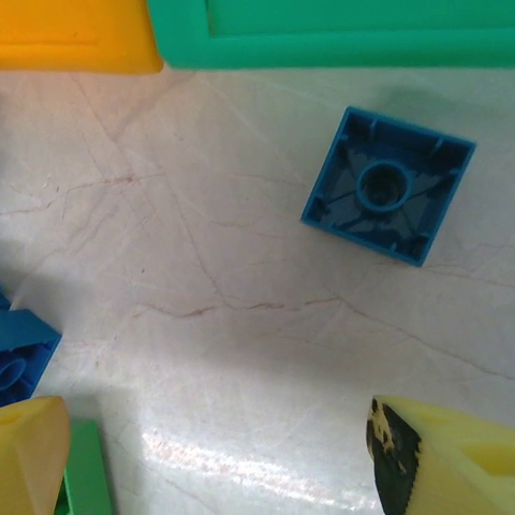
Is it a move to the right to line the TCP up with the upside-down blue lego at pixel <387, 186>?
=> Yep.
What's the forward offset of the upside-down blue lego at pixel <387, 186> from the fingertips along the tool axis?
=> That'd be 0.042 metres.
